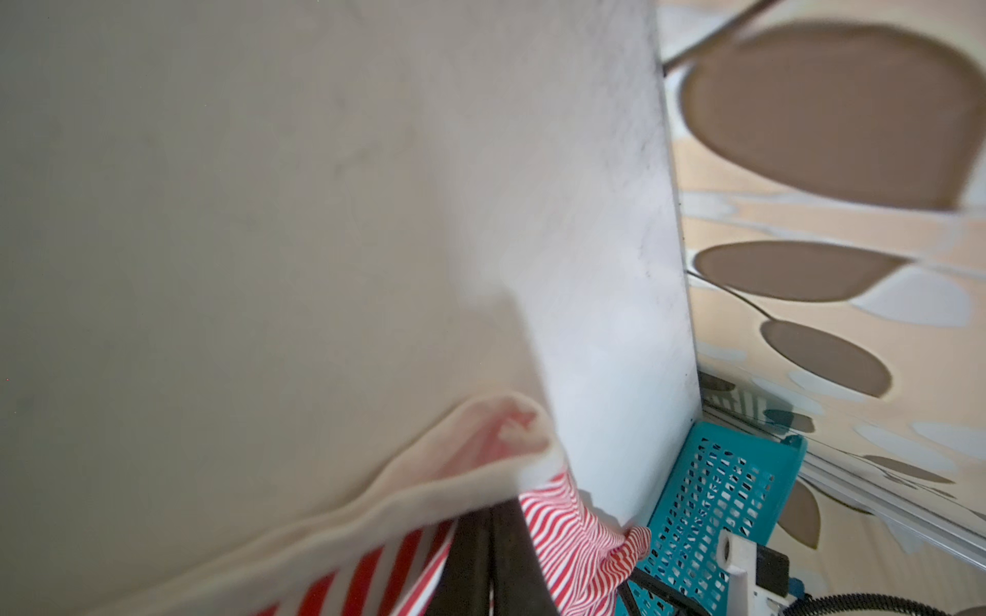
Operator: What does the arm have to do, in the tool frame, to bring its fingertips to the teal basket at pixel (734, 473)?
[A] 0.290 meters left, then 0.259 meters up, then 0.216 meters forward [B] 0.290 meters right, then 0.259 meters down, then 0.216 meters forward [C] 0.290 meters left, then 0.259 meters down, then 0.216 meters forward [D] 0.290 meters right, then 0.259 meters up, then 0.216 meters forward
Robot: B
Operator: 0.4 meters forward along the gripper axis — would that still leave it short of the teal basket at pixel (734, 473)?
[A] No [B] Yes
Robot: A
